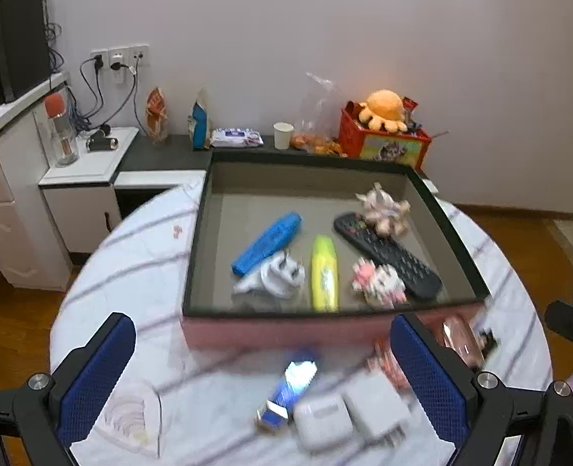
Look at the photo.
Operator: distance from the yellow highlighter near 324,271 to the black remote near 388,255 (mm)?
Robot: roughly 82 millimeters
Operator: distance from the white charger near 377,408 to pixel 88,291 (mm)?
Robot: roughly 287 millimeters
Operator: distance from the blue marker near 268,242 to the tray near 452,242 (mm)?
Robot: roughly 209 millimeters
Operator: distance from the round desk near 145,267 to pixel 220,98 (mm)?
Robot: roughly 987 millimeters
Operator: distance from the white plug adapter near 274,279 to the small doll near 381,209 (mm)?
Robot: roughly 183 millimeters
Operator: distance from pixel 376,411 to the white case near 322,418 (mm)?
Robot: roughly 43 millimeters
